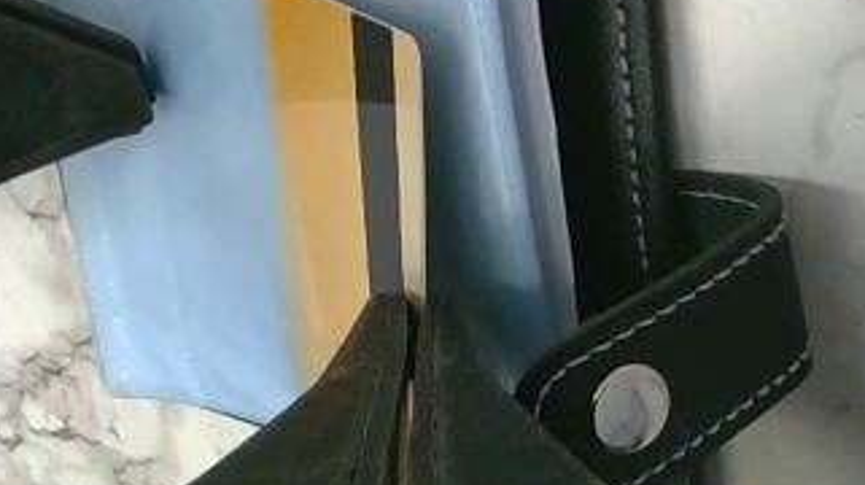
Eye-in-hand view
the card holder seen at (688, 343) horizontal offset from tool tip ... right: 0.030 m
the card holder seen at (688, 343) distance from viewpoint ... 0.114 m
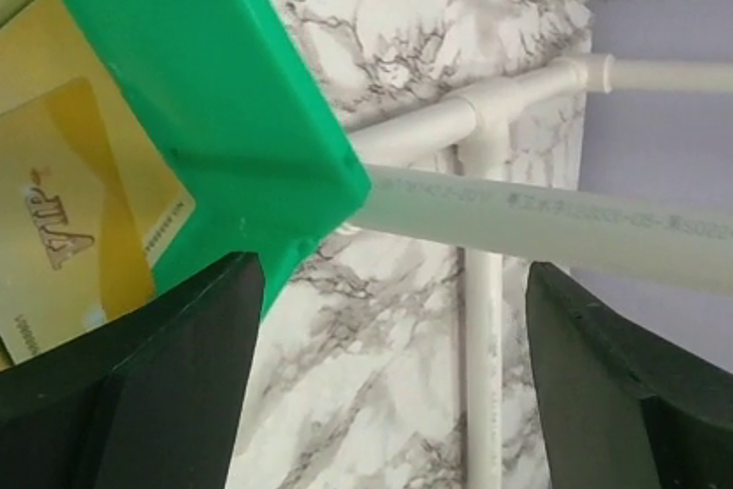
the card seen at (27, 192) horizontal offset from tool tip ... left: 0.105 m
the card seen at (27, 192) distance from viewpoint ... 0.196 m
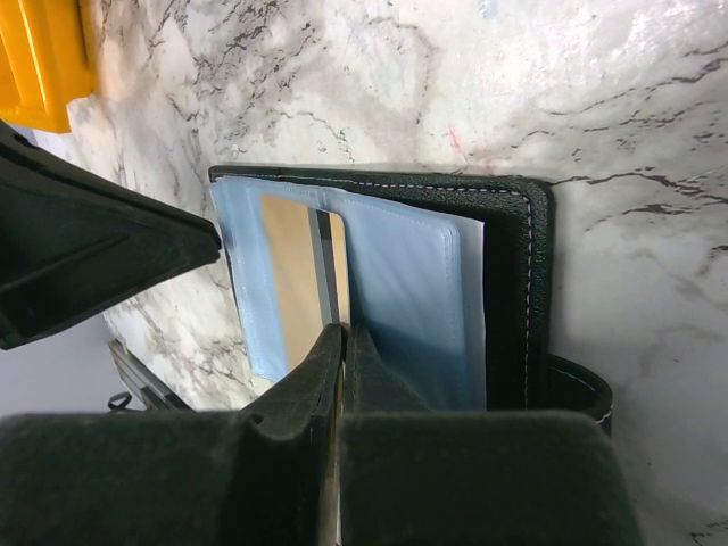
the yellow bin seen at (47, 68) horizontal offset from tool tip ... left: 0.186 m
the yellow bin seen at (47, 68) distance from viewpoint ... 0.266 m
